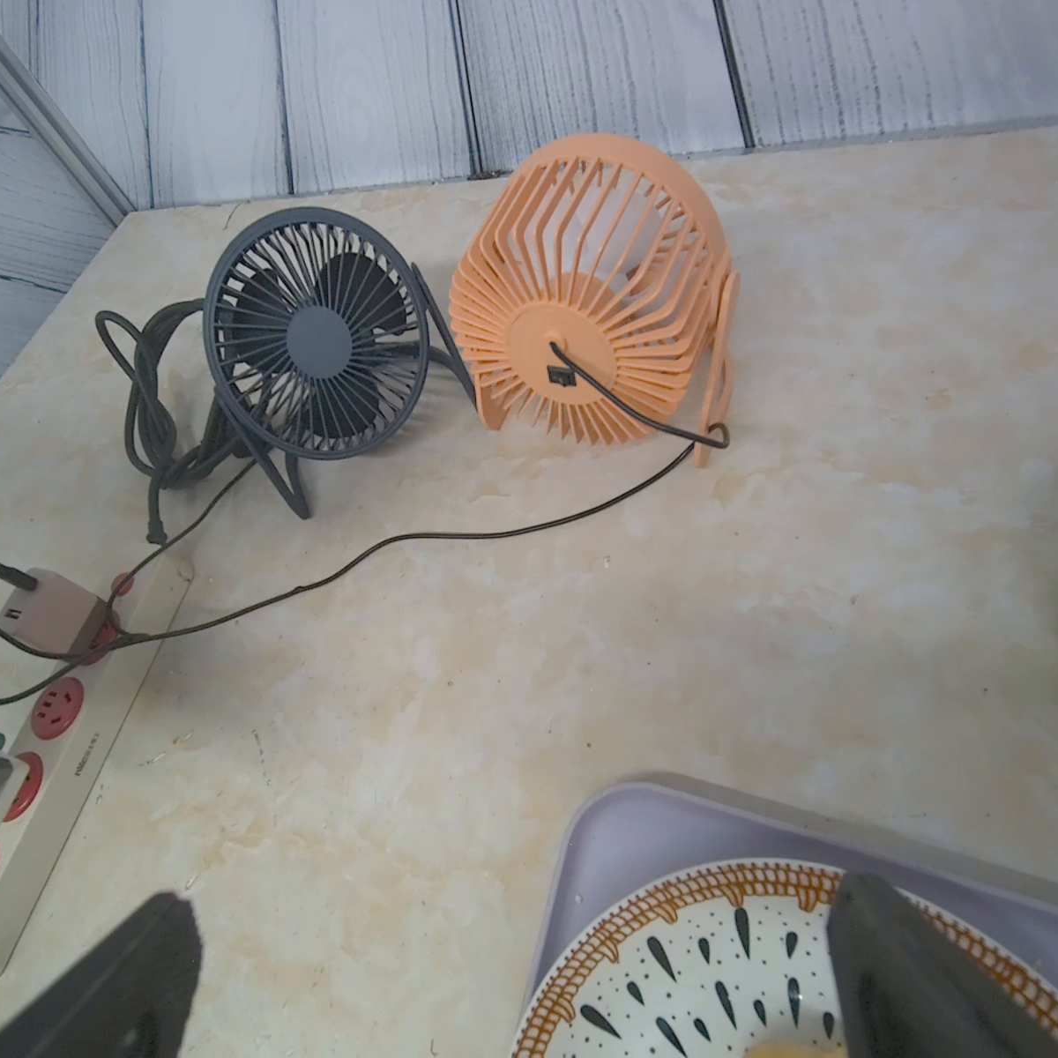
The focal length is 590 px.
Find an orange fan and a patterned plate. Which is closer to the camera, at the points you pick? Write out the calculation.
Orange fan: pixel (598, 258), depth ≈ 28.3 cm
Patterned plate: pixel (697, 972), depth ≈ 21.7 cm
Comparison: 21.7 < 28.3
Answer: patterned plate
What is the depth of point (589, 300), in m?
0.293
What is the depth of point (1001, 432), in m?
0.288
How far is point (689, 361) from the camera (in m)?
0.288
